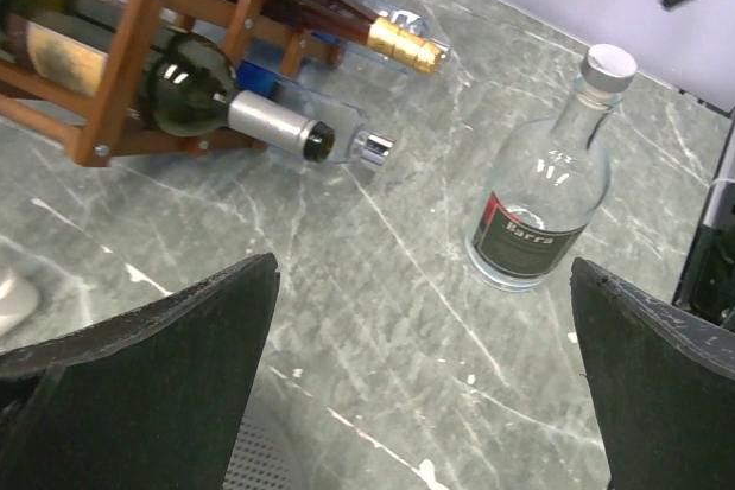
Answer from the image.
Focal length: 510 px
> To drag the silver cap @ (609, 63) toward the centre of the photo, which way should it be pulled, left or right?
Left.
> Pick the item nearer the photo's right edge: the silver cap @ (609, 63) or the grey perforated round disc @ (264, 469)?
The silver cap.
